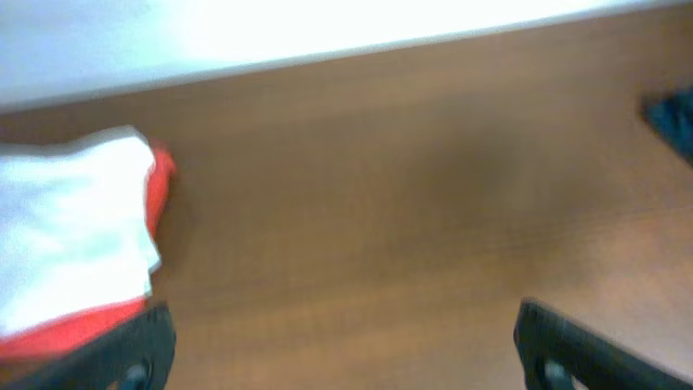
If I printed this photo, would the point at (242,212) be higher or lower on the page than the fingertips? higher
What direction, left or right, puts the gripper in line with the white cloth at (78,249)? left
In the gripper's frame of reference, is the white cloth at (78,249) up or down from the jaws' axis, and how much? 5.1 in down
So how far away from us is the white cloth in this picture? about 13.7 in
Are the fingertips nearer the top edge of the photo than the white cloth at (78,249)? no
